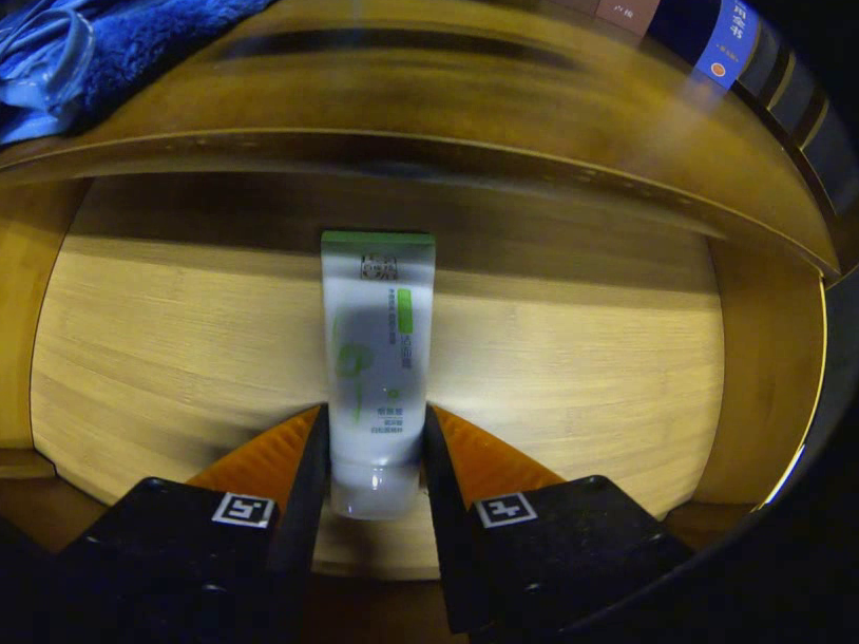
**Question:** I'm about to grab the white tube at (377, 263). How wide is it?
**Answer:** 3.7cm

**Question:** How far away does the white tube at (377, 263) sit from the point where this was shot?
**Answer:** 13.6cm

